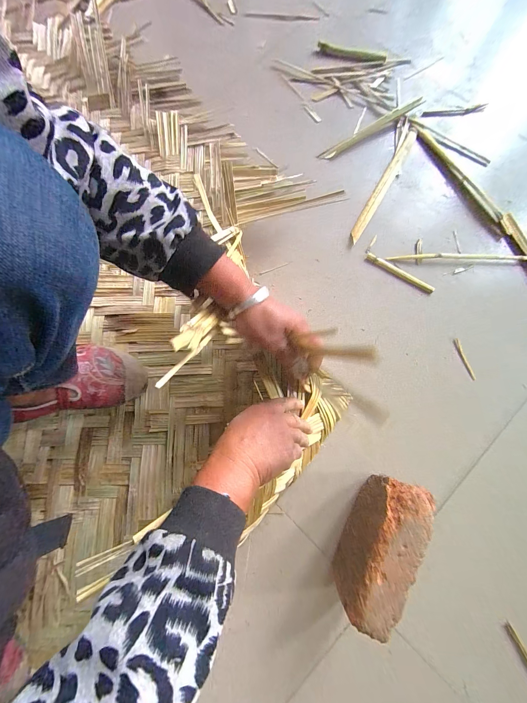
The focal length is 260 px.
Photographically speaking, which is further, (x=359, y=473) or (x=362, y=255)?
(x=362, y=255)

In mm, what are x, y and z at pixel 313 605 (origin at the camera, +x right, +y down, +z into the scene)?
(71, 361, 375)

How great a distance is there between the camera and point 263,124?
1.909ft

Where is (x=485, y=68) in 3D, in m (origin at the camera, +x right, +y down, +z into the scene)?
(0.565, -0.720, 0.670)

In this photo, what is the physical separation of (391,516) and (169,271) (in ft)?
1.220

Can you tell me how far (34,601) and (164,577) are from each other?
1.267 feet

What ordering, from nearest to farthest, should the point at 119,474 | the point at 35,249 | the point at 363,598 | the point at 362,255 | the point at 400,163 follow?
the point at 35,249, the point at 363,598, the point at 119,474, the point at 362,255, the point at 400,163

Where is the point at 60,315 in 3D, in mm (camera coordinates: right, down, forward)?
(-116, -20, 150)

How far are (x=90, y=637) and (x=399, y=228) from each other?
64.8 cm

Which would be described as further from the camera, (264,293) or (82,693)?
(264,293)

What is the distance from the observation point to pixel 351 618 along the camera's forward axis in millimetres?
288

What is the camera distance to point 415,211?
517mm

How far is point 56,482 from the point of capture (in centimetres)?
40.9

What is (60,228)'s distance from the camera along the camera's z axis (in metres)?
0.133

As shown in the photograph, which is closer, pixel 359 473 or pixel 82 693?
pixel 82 693

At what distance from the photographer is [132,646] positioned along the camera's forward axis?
15.9cm

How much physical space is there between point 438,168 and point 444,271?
25.1 centimetres

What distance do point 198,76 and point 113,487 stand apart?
897 mm

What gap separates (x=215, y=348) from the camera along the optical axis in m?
0.439

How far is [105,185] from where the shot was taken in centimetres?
23.9

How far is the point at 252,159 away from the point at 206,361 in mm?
408

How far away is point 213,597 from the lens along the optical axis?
0.186 m

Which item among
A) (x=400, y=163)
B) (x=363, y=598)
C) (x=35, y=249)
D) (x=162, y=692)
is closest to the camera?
(x=35, y=249)
